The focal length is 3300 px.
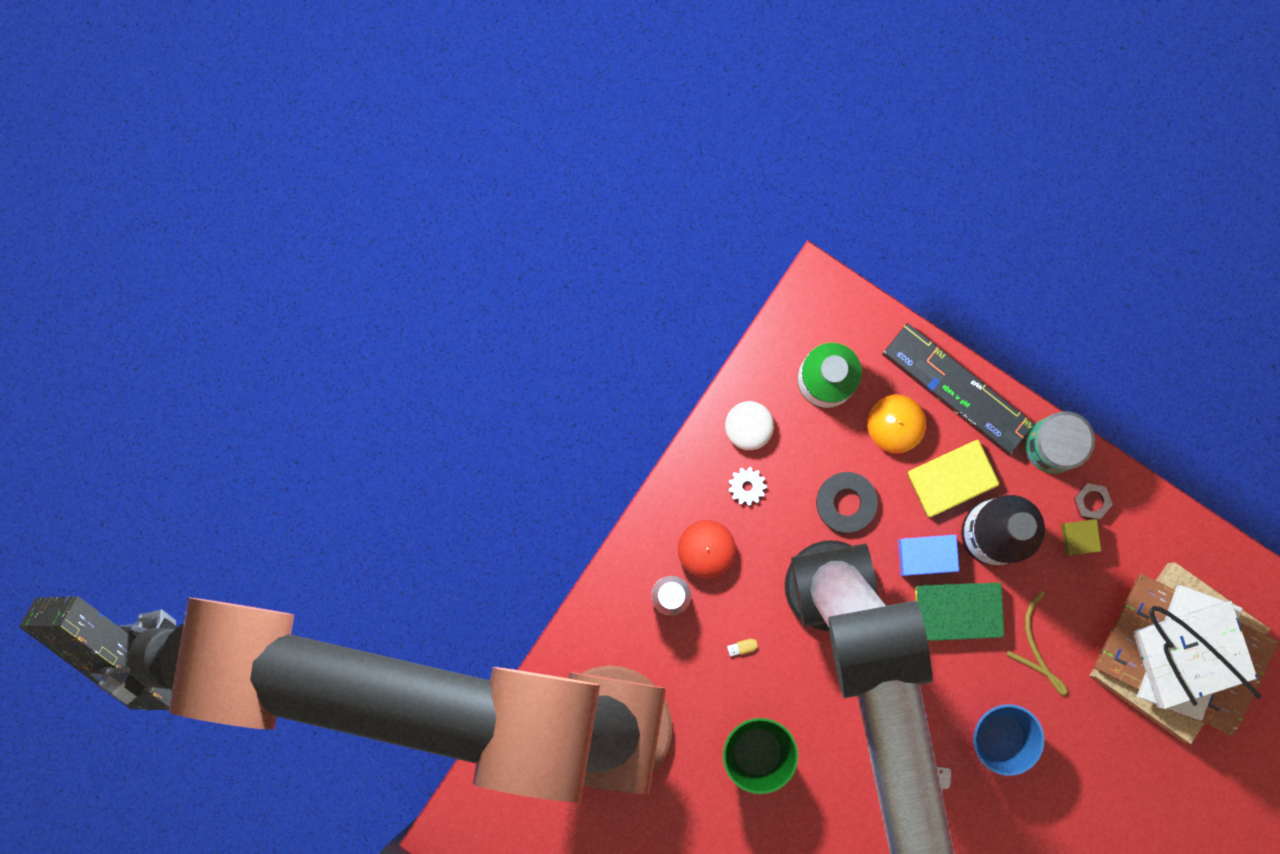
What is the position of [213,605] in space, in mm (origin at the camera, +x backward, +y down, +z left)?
(-3323, 180, 429)

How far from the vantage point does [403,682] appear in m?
3.300

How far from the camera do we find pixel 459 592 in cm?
452.9

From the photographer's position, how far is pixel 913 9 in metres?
4.574

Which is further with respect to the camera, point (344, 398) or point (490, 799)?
point (344, 398)

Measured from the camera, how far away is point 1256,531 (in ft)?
14.873

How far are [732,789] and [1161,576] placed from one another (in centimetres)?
55.8

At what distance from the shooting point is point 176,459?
14.895ft

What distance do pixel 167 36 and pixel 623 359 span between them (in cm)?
77.4

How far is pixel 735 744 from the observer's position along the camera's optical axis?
151.77 inches

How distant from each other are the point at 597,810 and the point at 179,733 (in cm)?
88.2

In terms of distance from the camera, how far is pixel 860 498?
12.651ft

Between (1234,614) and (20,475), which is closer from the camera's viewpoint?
(1234,614)

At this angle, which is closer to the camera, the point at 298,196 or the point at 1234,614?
the point at 1234,614

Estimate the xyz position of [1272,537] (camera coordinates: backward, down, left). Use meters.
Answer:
(-4.533, 0.152, -0.868)

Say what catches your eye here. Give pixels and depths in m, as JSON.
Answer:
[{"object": "box", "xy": [958, 389], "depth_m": 3.843}]

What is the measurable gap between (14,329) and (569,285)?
76.7cm

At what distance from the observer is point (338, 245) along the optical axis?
4557 mm
